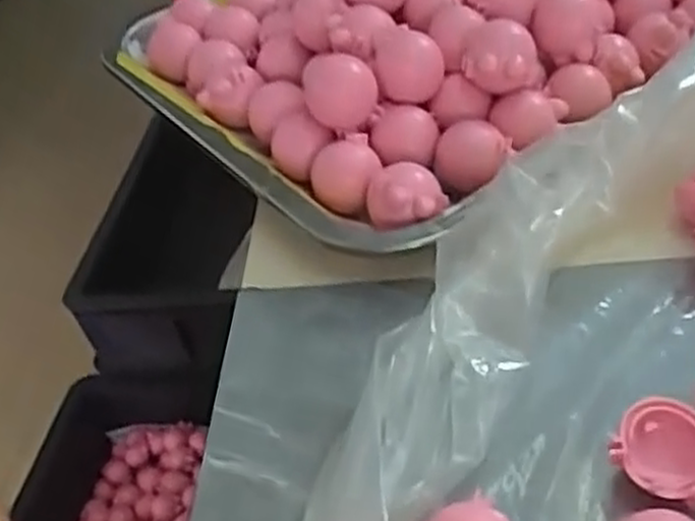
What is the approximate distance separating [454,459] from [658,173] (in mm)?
145

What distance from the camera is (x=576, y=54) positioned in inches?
13.67

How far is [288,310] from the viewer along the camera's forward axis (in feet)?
1.018

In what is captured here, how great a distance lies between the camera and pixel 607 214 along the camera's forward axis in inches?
11.66

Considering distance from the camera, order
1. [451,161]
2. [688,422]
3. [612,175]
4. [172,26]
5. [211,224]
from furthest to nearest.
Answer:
[211,224] > [172,26] > [451,161] > [612,175] > [688,422]

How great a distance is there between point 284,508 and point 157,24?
27.8 cm

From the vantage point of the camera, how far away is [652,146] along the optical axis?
0.297m

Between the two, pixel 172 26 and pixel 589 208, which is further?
pixel 172 26

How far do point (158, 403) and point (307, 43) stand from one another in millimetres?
715

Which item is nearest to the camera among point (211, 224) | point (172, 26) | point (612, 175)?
point (612, 175)

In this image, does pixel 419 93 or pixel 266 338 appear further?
pixel 419 93

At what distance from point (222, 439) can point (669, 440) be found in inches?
5.53

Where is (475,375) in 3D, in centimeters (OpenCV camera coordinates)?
(4.0, 3.6, 25.1)

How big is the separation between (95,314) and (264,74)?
0.619 m

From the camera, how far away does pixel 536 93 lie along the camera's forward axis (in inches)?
13.44

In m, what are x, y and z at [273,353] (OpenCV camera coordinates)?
(-0.026, 0.034, 0.294)

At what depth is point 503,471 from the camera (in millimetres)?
236

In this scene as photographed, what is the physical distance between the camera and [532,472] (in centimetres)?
24.1

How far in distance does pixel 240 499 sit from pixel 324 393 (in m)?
0.044

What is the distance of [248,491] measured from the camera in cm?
25.2

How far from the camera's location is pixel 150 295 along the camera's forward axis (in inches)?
35.94

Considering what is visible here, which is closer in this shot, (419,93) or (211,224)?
(419,93)

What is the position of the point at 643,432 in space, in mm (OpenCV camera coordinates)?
(86, 50, 228)
